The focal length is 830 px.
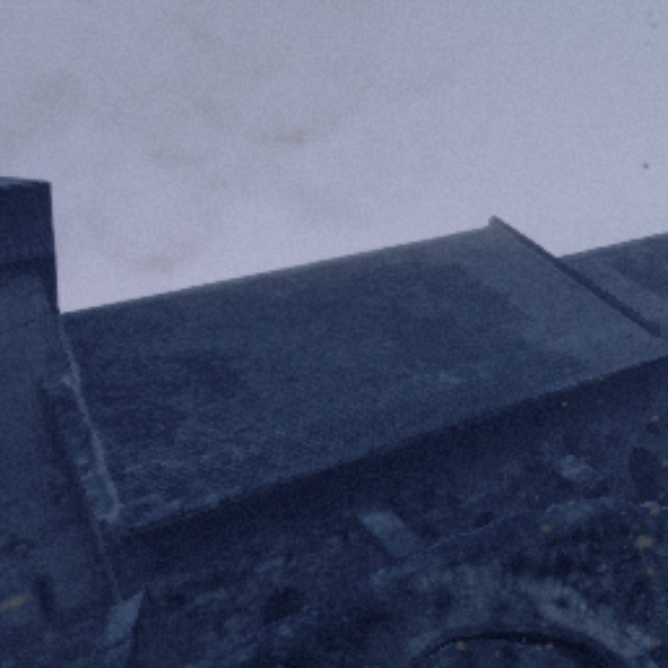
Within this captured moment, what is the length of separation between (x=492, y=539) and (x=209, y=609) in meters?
5.52

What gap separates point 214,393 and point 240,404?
0.67 meters

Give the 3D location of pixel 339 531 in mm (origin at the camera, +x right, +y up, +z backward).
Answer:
(174, -3736, -15607)

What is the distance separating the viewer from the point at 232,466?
15.9m

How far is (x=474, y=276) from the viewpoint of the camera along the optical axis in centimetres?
2231

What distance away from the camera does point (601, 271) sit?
23.9 meters

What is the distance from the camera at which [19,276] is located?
62.2 feet

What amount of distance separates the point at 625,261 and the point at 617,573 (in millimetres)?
14932

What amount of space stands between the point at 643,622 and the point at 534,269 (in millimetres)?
12867

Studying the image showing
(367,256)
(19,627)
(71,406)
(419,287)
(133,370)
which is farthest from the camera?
(367,256)

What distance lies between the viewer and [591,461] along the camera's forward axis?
1758 centimetres

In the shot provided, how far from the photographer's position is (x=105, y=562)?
15686 millimetres

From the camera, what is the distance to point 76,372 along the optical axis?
18602mm

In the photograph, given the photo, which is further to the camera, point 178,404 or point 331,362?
point 331,362

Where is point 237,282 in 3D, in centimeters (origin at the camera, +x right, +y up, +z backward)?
(-224, 123, -2197)

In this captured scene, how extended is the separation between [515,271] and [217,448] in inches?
404

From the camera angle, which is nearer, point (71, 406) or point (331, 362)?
point (71, 406)

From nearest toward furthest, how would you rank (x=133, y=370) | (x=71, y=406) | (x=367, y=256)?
(x=71, y=406), (x=133, y=370), (x=367, y=256)

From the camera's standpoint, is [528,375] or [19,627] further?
[528,375]

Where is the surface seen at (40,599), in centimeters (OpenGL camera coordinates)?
(-524, -495, -1629)

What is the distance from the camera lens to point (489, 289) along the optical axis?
21.7 metres

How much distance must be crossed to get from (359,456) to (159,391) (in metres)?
4.73

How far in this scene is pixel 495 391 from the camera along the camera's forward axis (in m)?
17.8
